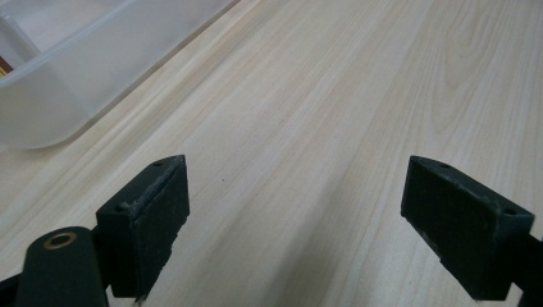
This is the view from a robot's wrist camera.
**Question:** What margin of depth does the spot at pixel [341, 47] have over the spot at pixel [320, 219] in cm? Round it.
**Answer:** 6 cm

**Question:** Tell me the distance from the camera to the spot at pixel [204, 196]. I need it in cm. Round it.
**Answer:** 14 cm

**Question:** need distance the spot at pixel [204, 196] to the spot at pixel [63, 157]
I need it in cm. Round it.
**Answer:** 8 cm

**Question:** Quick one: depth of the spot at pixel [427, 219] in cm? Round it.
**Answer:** 9 cm

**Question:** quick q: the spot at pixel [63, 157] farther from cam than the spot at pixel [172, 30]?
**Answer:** no

